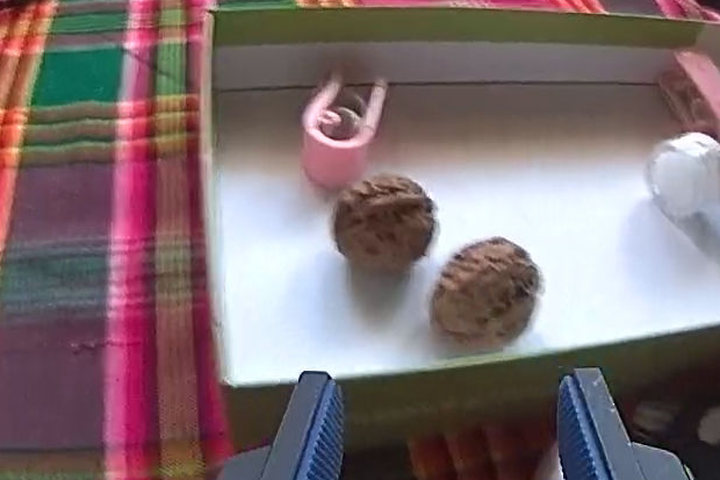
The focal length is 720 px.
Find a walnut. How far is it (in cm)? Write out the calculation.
Pixel: (489, 286)
Edge pixels: (439, 275), (534, 307)
Size in pixels = sqrt((534 - 439)^2 + (307 - 275)^2) = 100 px
Physical size ≈ 2.6 cm
Depth = focal length * physical size / size in pixels = 720 * 2.6 / 100 = 18.7 cm
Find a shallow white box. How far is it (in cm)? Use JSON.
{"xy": [527, 123], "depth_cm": 27.0}
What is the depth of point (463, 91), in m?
0.277
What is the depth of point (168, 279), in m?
0.195
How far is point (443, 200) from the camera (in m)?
0.234
